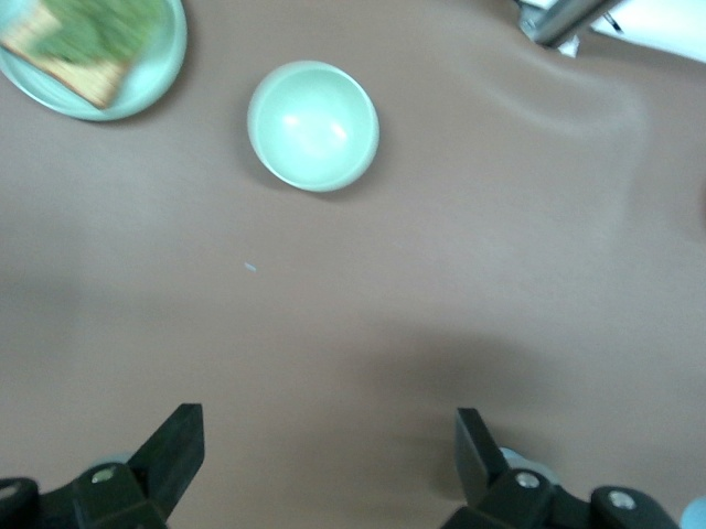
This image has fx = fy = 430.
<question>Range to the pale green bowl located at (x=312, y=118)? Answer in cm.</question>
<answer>50.0 cm</answer>
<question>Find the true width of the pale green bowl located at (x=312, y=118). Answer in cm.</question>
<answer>14.7 cm</answer>
